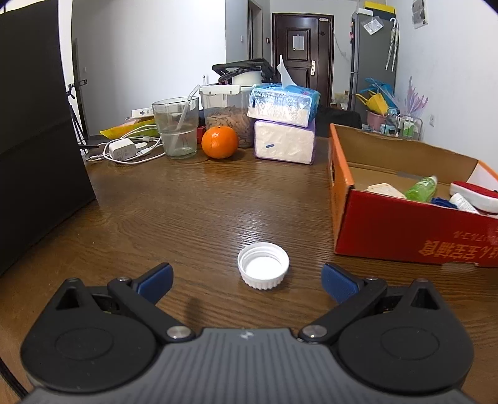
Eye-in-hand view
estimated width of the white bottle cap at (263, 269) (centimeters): 4.2
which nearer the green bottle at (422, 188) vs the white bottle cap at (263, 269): white bottle cap
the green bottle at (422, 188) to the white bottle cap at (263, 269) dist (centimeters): 24.5
